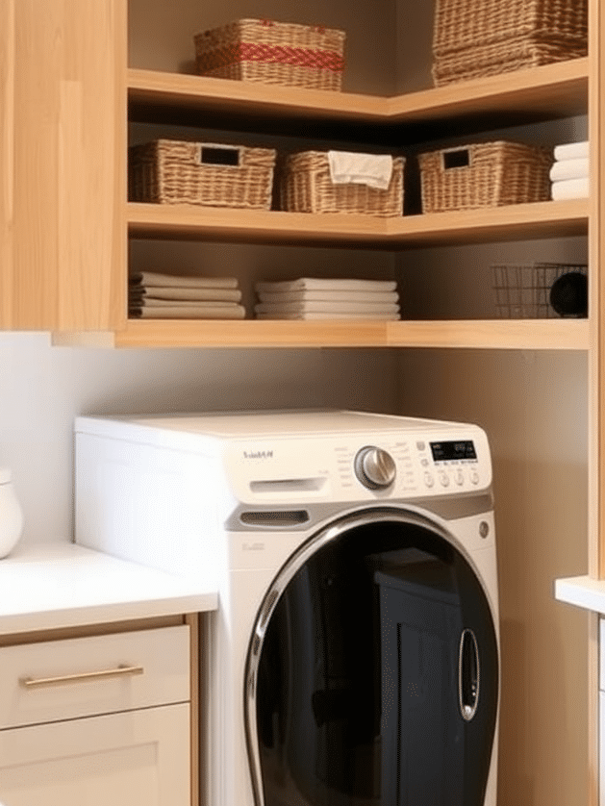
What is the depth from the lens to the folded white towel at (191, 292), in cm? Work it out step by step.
Edges: (129, 292), (241, 294)
Actual size across the line of sight: about 24.0 cm
Size in pixels = sqrt((241 - 129)^2 + (294 - 292)^2) = 112 px
Focal length: about 1480 px
Distance from the camera = focal length * actual size / size in pixels = 1480 * 24.0 / 112 = 317.1 cm
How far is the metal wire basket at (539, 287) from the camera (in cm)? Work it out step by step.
Edges: (493, 290), (587, 288)
Actual size across the line of sight: about 21.6 cm
Size in pixels = sqrt((587 - 493)^2 + (290 - 288)^2) = 94 px
Distance from the camera = focal length * actual size / size in pixels = 1480 * 21.6 / 94 = 340.1 cm
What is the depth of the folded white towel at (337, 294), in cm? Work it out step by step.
Edges: (258, 293), (398, 293)
Actual size across the line of sight: about 32.1 cm
Size in pixels = 398 - 258 = 140 px
Distance from the camera = focal length * actual size / size in pixels = 1480 * 32.1 / 140 = 339.3 cm
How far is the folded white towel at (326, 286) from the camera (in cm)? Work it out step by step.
Edges: (255, 287), (397, 285)
Actual size across the line of sight: about 32.2 cm
Size in pixels = sqrt((397 - 255)^2 + (287 - 285)^2) = 142 px
Distance from the camera = focal length * actual size / size in pixels = 1480 * 32.2 / 142 = 335.6 cm
